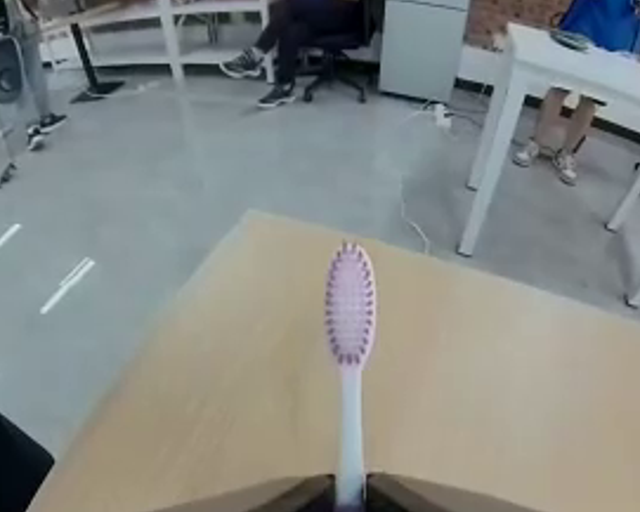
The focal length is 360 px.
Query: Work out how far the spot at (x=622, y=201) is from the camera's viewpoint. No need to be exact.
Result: approx. 51 inches
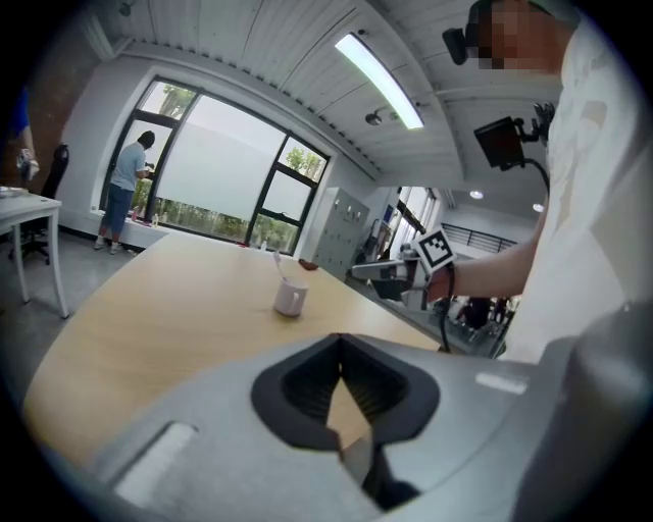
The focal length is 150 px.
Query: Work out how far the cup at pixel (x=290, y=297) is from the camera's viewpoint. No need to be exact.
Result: approx. 15 inches
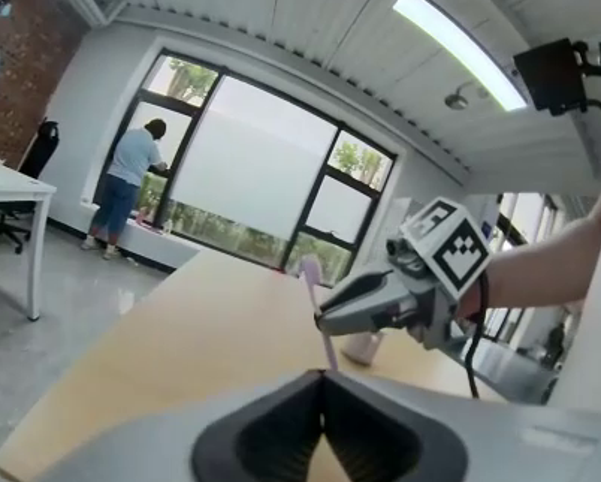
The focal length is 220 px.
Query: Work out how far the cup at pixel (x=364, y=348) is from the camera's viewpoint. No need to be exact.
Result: approx. 18 inches
